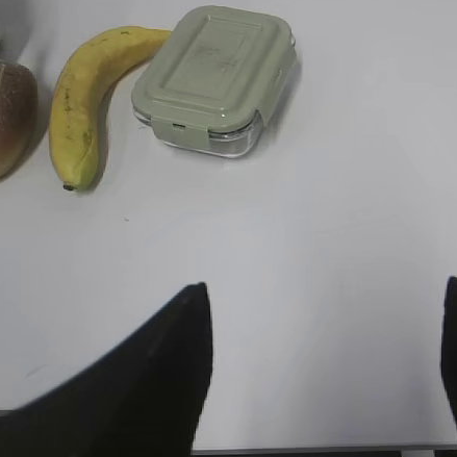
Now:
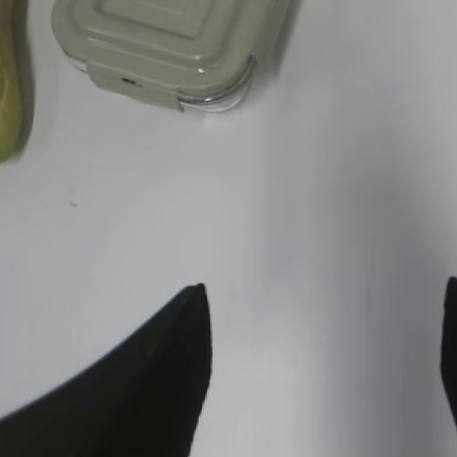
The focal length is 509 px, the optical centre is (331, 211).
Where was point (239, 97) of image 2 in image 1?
[250, 145]
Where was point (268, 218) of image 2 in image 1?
[268, 224]
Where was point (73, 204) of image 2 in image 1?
[127, 220]
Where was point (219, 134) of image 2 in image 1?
[234, 174]
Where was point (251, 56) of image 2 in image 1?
[257, 110]
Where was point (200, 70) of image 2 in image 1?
[223, 115]
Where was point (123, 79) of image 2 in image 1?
[173, 124]
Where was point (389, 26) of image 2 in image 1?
[353, 109]
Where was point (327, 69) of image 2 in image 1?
[311, 134]
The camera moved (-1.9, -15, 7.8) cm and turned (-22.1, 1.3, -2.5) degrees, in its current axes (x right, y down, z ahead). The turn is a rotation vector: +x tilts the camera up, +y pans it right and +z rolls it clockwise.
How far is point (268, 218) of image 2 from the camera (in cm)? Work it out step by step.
Same point in image 1: (268, 224)
Lens distortion: small
With the camera's turn undone = (268, 224) rotated by (22.1, -1.3, 2.5) degrees = (255, 16)
Shift in y = 16 - 218 = -202 px
Pixels from centre = 16 - 211 = -195 px
Depth = (focal length · move down - pixels from centre · move ahead) / shift = (509 · (-15) - (-195) · 7.8) / (-202) = (-7635 - (-1521)) / (-202) = -6114 / (-202) = 30.3 cm
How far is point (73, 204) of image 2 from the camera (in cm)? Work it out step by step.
Same point in image 1: (127, 220)
Lens distortion: small
With the camera's turn undone = (127, 220) rotated by (22.1, -1.3, 2.5) degrees = (102, 3)
Shift in y = 3 - 204 = -201 px
Pixels from centre = 3 - 211 = -208 px
Depth = (focal length · move down - pixels from centre · move ahead) / shift = (509 · (-15) - (-208) · 7.8) / (-201) = (-7635 - (-1622.4)) / (-201) = -6012.6 / (-201) = 29.9 cm
